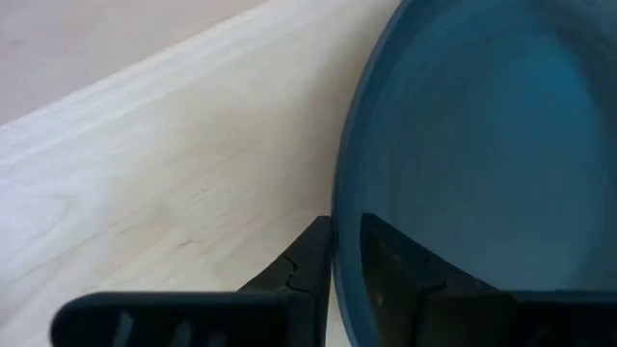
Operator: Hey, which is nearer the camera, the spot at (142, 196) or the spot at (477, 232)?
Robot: spot at (142, 196)
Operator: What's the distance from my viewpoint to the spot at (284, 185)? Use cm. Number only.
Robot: 13.8
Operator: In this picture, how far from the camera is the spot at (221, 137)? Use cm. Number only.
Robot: 12.8
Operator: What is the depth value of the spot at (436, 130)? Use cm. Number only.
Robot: 14.2
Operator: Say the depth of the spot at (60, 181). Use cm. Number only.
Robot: 11.3
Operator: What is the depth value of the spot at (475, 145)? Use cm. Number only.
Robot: 14.9
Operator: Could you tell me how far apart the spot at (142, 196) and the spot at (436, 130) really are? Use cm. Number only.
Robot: 12.8
